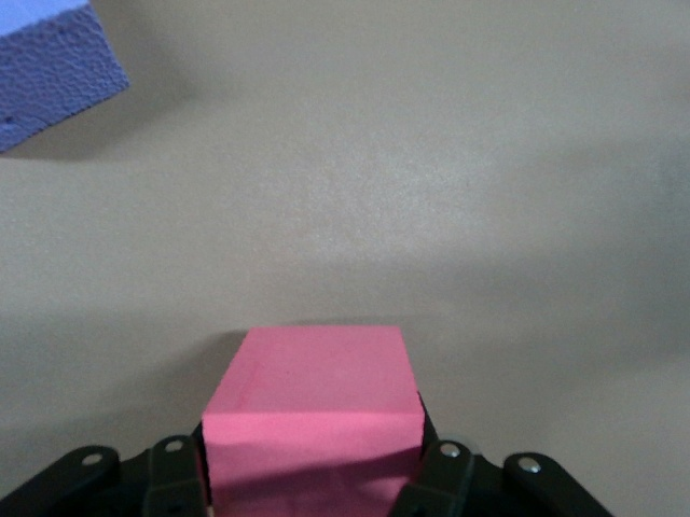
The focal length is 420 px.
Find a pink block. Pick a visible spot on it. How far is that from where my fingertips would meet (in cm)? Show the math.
Where the fingertips would meet: at (322, 420), depth ≈ 16.4 cm
Pink block: at (315, 414), depth ≈ 11.0 cm
Ahead = object depth − fingertip depth = 11.0 − 16.4 = -5.4 cm
Right of the fingertips ≈ 0.2 cm
Down from the fingertips ≈ -2.2 cm
Total distance = √(ahead² + right² + down²) = √((-5.4)² + 0.2² + (-2.2)²) = 5.8 cm
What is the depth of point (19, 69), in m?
0.13
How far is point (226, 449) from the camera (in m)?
0.11
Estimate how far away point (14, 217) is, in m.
0.17
